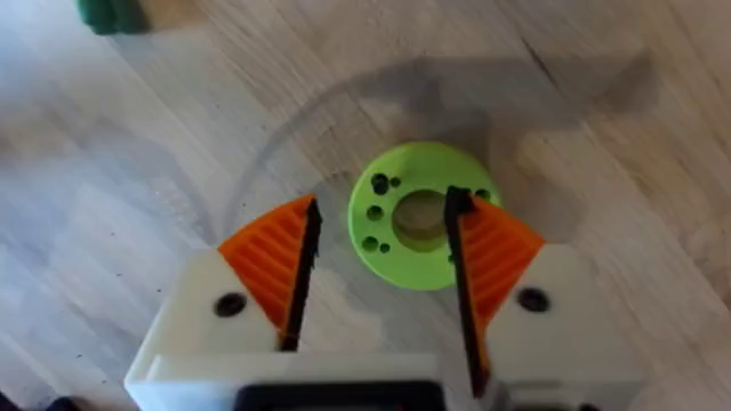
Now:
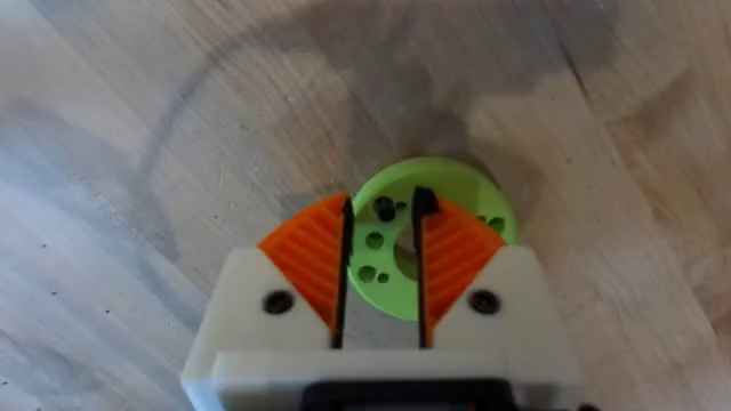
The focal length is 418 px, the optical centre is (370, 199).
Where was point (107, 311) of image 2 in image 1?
[159, 289]
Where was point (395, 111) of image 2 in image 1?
[386, 106]
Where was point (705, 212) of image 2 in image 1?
[691, 183]
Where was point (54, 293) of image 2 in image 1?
[119, 276]
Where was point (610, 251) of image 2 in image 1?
[600, 225]
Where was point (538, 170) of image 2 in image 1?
[518, 150]
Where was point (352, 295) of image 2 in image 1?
[360, 272]
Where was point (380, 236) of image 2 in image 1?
[379, 209]
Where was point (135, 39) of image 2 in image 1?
[183, 65]
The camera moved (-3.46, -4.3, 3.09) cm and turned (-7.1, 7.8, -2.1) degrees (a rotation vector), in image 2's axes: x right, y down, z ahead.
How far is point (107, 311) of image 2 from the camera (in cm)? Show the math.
In image 1: (159, 289)
Lens distortion: small
Corrected for the turn = (159, 289) rotated by (7.1, -7.8, 2.1) degrees = (84, 232)
Shift in y = 232 - 311 = -79 px
Pixels from centre = 232 - 199 = 33 px
Depth = (focal length * move down - pixels from centre * move ahead) / shift = (418 * (-4.3) - 33 * 3.09) / (-79) = (-1797.4 - 101.97) / (-79) = -1899.37 / (-79) = 24.0 cm
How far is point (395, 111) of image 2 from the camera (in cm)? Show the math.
In image 1: (386, 106)
Lens distortion: small
Corrected for the turn = (386, 106) rotated by (7.1, -7.8, 2.1) degrees = (333, 49)
Shift in x = 333 - 395 = -62 px
Pixels from centre = 333 - 370 = -37 px
Depth = (focal length * move right - pixels from centre * move ahead) / shift = (418 * (-3.46) - (-37) * 3.09) / (-62) = (-1446.28 - (-114.33)) / (-62) = -1331.95 / (-62) = 21.5 cm
